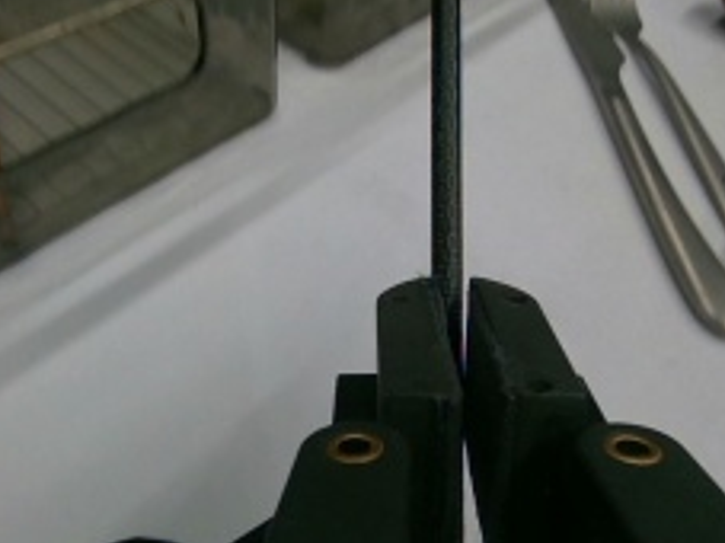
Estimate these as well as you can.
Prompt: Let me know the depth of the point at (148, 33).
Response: Its depth is about 27.0cm.

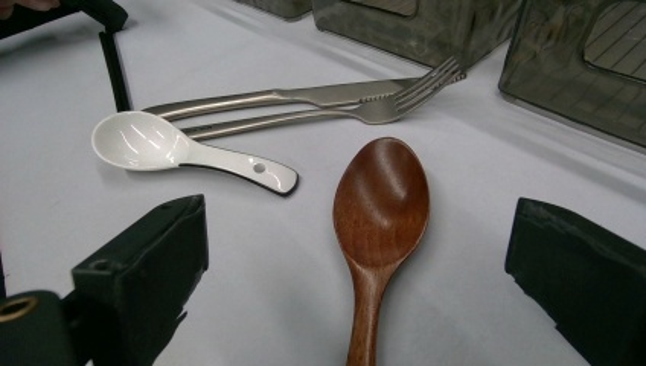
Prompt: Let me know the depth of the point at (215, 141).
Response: Its depth is about 21.1cm.

